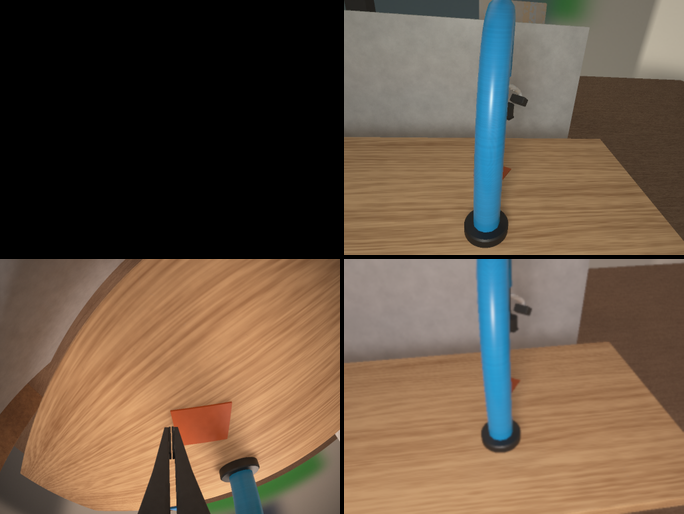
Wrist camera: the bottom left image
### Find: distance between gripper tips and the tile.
0.094 metres.

